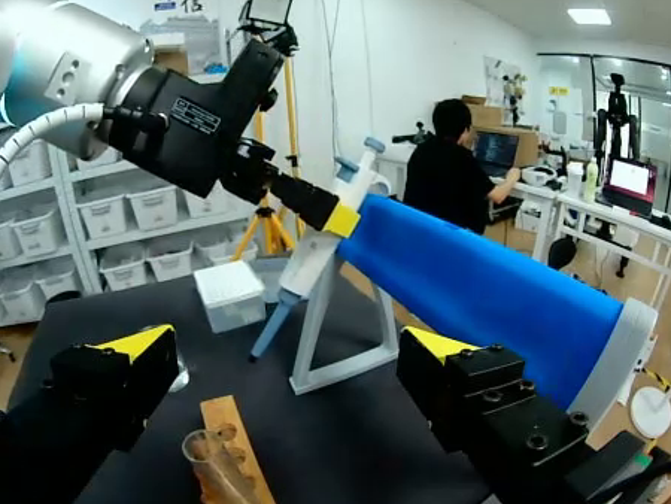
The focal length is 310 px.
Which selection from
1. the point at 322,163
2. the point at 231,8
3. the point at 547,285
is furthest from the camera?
the point at 322,163

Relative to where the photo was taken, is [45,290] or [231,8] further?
[231,8]

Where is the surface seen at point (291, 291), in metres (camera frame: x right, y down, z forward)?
(-0.037, 0.034, 0.270)

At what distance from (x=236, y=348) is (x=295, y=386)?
13.5cm

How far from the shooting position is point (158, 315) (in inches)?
21.06

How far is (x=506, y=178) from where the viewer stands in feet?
4.97

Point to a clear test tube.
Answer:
(216, 468)

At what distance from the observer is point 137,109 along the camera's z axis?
0.466ft

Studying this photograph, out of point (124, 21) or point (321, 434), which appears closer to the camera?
point (321, 434)

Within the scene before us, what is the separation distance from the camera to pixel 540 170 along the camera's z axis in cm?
145.9

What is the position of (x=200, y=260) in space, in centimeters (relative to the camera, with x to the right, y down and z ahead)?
(-88.2, 6.5, 194.2)

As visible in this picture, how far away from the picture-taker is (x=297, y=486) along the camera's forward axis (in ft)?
0.87

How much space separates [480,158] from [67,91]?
6.986 feet

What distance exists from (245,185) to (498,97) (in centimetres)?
459.4

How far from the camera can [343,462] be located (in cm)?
29.6

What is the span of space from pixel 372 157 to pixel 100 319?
0.60 metres

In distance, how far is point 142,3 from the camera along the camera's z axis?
1373 mm

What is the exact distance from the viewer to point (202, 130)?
6.50 inches

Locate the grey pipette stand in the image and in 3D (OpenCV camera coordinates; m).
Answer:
[336,333], at (0.004, 0.135, 0.512)
